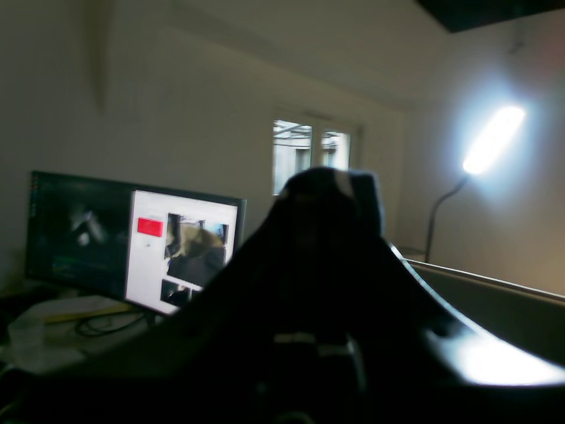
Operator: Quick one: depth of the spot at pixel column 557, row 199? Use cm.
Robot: 229.8 cm
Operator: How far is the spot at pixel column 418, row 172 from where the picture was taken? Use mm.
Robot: 2827 mm
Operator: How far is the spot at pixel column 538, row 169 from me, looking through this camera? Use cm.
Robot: 234.9 cm
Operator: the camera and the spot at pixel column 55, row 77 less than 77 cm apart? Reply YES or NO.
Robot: NO
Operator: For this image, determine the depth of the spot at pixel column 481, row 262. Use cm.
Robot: 261.1 cm
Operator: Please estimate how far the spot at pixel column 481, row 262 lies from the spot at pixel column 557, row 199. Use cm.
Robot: 75.6 cm
